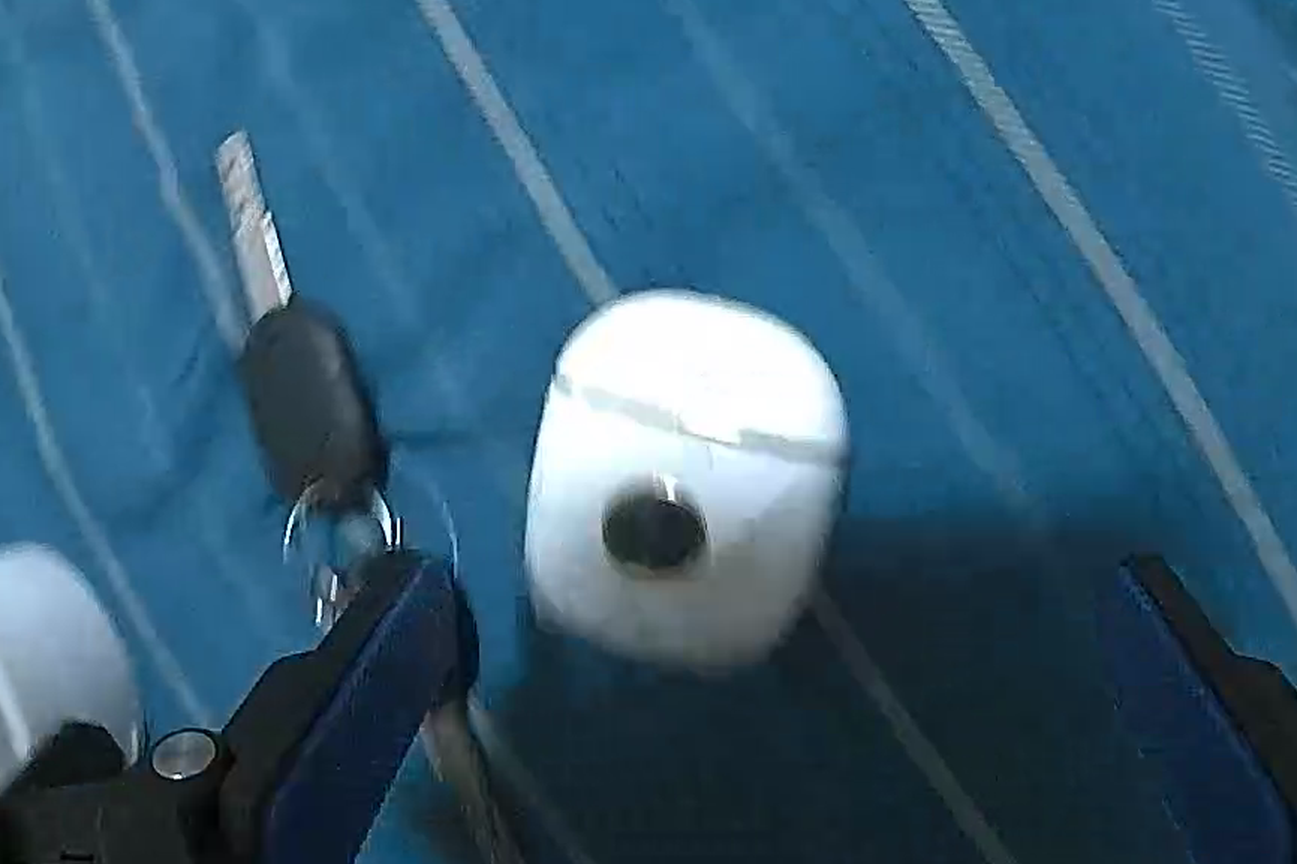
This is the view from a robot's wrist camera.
the white earbud-style case at (685, 478) breadth = 46 mm
